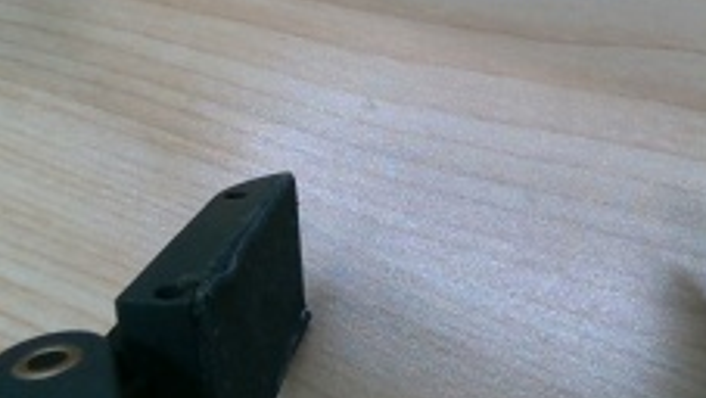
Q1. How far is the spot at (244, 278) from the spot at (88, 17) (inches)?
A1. approx. 4 inches

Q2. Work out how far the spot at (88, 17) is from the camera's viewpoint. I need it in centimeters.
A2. approx. 15 centimeters

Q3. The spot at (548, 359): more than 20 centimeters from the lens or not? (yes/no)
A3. no

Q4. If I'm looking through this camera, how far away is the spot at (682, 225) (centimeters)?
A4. approx. 11 centimeters

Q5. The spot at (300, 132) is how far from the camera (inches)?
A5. approx. 5 inches

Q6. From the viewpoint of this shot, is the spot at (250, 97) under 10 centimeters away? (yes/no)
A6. no

